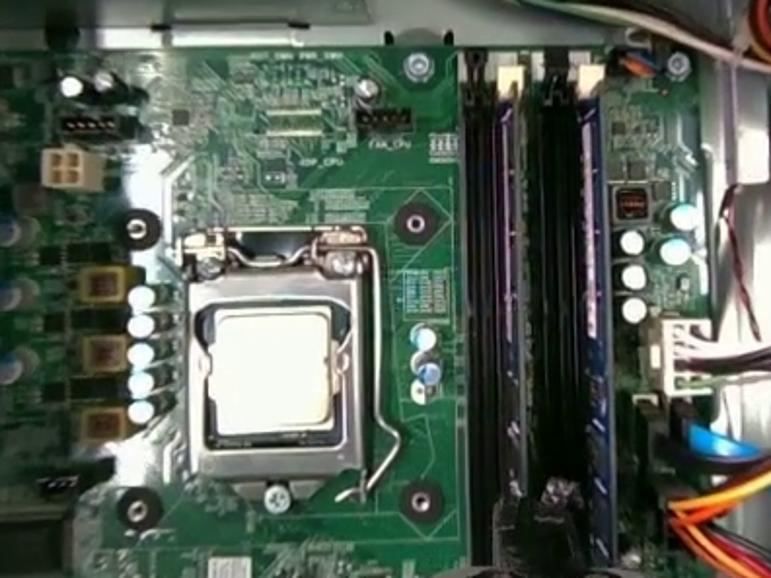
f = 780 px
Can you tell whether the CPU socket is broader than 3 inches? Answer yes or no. no
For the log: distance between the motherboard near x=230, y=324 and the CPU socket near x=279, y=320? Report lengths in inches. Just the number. 0.5
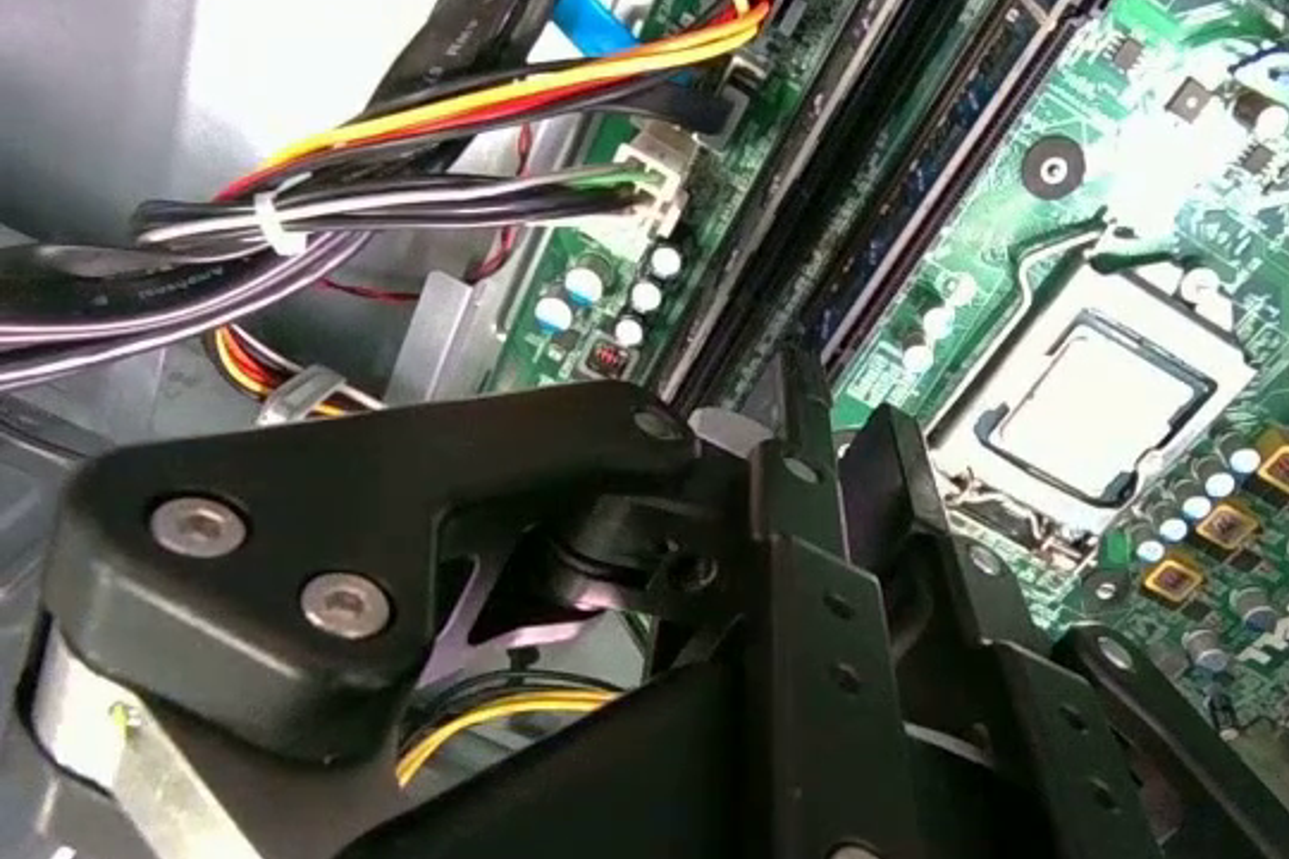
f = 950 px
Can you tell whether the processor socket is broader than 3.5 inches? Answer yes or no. no
